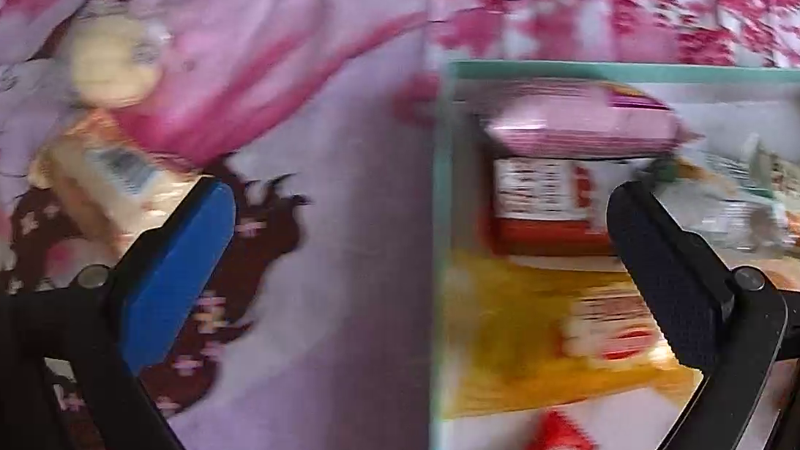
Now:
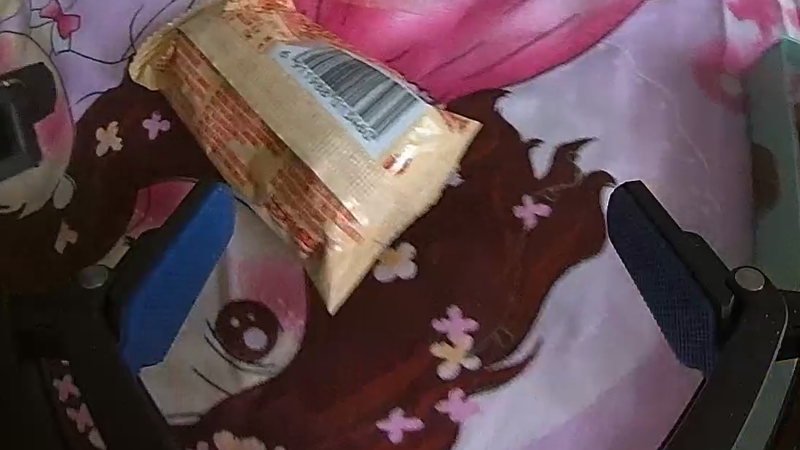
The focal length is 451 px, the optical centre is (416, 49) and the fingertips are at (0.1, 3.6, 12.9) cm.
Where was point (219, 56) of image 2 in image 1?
[66, 162]
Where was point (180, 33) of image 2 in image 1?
[49, 152]
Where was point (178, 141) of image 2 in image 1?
[63, 216]
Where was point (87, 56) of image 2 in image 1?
[9, 174]
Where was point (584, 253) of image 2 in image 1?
[284, 250]
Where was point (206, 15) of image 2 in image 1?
[60, 139]
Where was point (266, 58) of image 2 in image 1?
[84, 159]
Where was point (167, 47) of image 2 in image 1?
[45, 161]
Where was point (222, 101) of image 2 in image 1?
[72, 187]
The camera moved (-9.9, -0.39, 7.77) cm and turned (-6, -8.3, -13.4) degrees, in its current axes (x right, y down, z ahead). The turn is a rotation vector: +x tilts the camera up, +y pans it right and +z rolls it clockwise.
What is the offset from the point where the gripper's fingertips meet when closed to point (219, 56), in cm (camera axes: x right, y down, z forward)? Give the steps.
In image 1: (66, 162)
Lens distortion: too large to triangulate
Depth by eye: about 11.8 cm
Right of the camera: about -5.5 cm
Down from the camera: about 0.2 cm
From the fingertips = (right, down, depth) - fingertips = (-5.5, 0.2, 11.8) - (0.1, 3.6, 12.9) = (-5.6, -3.4, -1.1) cm
Between the fingers? no
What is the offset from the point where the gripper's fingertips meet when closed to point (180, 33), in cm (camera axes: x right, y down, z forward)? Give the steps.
In image 1: (49, 152)
Lens distortion: too large to triangulate
Depth by eye: about 12.6 cm
Right of the camera: about -7.3 cm
Down from the camera: about -0.5 cm
From the fingertips = (right, down, depth) - fingertips = (-7.3, -0.5, 12.6) - (0.1, 3.6, 12.9) = (-7.4, -4.1, -0.3) cm
Between the fingers? no
